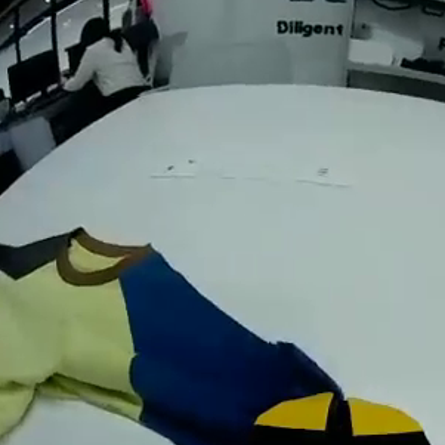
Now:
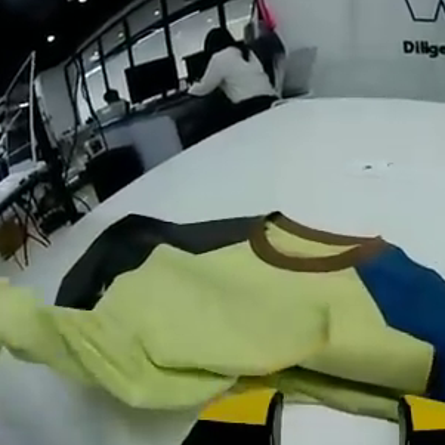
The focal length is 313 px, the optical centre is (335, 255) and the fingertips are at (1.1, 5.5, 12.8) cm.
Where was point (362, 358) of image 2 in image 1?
[86, 363]
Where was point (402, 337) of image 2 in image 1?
[127, 342]
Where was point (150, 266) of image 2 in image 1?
out of view
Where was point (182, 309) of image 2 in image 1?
[1, 330]
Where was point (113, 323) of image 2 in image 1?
out of view
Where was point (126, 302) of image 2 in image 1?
out of view
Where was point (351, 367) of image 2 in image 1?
[83, 371]
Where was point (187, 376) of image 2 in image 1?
[5, 392]
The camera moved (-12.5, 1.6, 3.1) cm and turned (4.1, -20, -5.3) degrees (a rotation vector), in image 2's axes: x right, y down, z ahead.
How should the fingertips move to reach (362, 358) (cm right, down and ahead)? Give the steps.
In image 1: (86, 363)
Lens distortion: too large to triangulate
Estimated depth ≈ 15.9 cm
Right of the camera ≈ 1.5 cm
Down from the camera ≈ 5.5 cm
From the fingertips = (right, down, depth) − fingertips = (1.5, 5.5, 15.9) − (1.1, 5.5, 12.8) = (0.4, 0.0, 3.1) cm
Would closing now pinch that exact spot? no
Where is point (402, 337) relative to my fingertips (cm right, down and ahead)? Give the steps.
In image 1: (127, 342)
Lens distortion: too large to triangulate
Estimated depth ≈ 16.6 cm
Right of the camera ≈ 3.7 cm
Down from the camera ≈ 4.6 cm
From the fingertips = (right, down, depth) − fingertips = (3.7, 4.6, 16.6) − (1.1, 5.5, 12.8) = (2.6, -0.9, 3.8) cm
Would closing now pinch that exact spot? no
